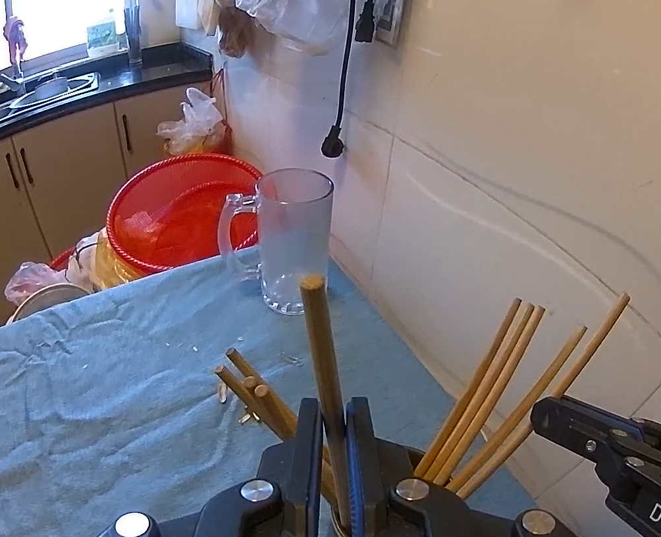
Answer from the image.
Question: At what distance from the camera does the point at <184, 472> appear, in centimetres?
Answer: 30.7

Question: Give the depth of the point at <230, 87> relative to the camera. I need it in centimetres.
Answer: 108.9

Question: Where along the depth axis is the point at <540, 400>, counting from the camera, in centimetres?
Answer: 16.5

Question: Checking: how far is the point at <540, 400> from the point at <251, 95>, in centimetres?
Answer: 99.3

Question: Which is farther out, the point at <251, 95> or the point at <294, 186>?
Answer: point at <251, 95>

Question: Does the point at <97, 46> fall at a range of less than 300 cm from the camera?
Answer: yep

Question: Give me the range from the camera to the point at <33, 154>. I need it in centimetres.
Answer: 103.0

